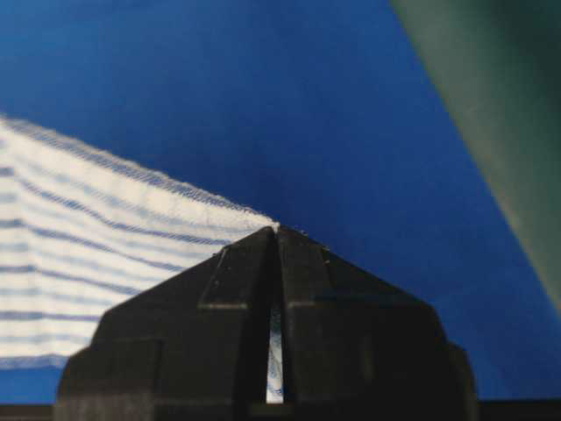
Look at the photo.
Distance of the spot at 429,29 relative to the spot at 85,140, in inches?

9.9

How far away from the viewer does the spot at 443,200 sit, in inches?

14.1

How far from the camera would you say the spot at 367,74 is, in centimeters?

39.7

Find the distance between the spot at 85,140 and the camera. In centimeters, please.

36.1

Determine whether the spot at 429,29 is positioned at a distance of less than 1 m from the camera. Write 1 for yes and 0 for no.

1

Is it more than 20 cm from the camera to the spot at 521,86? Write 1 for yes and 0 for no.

1

